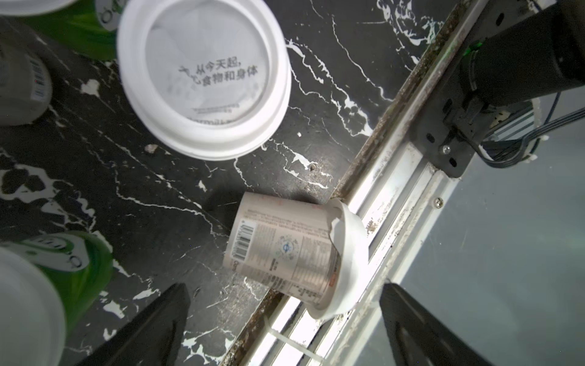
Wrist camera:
What's the forward offset of the wide white printed lid at 204,57 from the fingertips along the tool axis?
0.038 meters.
Side offset from my fingertips to the wide white printed lid at 204,57?
0.035 meters to the left.
